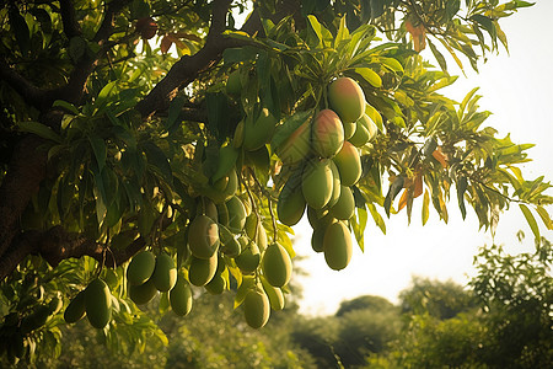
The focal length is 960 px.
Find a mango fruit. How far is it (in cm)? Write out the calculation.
Pixel: (317, 183)
Endpoints: (315, 208), (318, 161)
Apparent span = √((318 - 315)² + (208 - 161)²) = 47 px
Real span ≈ 9.3 cm
Depth = focal length × real span / apparent span = 960 × 9.3 / 47 = 190.0 cm
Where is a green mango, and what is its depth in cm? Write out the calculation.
Pixel: (98, 304)
Endpoints: (97, 278), (100, 329)
Apparent span = √((100 - 97)² + (329 - 278)²) = 51 px
Real span ≈ 12.3 cm
Depth = focal length × real span / apparent span = 960 × 12.3 / 51 = 231.5 cm
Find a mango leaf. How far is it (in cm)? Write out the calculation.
Pixel: (39, 130)
Endpoints: (17, 123), (60, 138)
Apparent span = √((60 - 17)² + (138 - 123)²) = 46 px
Real span ≈ 10.6 cm
Depth = focal length × real span / apparent span = 960 × 10.6 / 46 = 221.2 cm
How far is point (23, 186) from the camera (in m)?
2.482
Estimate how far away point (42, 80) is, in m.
3.228
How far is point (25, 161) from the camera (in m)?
2.487
